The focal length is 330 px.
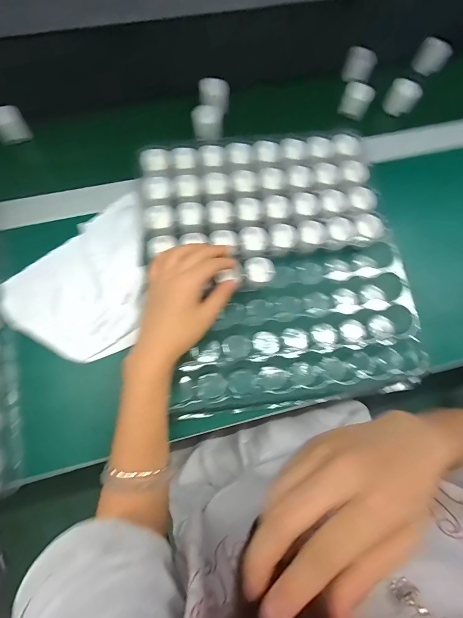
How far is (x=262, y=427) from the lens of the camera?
438 mm

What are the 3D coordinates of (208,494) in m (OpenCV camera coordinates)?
(-0.028, 0.225, 0.395)

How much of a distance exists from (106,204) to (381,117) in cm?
44.6

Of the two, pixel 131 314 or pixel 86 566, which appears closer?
pixel 86 566

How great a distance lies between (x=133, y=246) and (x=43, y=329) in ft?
0.463

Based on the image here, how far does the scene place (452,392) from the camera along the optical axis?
1.024 meters

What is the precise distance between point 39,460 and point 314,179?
18.36 inches

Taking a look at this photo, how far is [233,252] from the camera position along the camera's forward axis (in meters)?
0.389

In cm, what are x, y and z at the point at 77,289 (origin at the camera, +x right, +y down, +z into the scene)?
(-18.6, -2.3, 39.3)

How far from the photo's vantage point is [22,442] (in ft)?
1.166

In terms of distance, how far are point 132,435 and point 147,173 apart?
0.305 m

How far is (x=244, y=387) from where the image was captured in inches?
14.89

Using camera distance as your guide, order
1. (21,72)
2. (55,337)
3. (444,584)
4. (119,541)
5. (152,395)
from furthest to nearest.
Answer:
(21,72), (55,337), (152,395), (119,541), (444,584)

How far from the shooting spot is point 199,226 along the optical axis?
0.400 metres

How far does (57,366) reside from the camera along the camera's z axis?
40.5 centimetres

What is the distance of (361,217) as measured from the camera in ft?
1.314

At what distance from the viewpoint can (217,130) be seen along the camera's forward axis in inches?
17.77

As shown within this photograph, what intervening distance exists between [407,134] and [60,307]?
40.84 inches

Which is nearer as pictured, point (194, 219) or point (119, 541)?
point (119, 541)

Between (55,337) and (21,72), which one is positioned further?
(21,72)

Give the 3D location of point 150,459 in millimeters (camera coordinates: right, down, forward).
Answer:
(-74, 138, 299)

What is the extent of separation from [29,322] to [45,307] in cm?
2.4

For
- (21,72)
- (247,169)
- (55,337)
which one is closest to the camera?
(55,337)
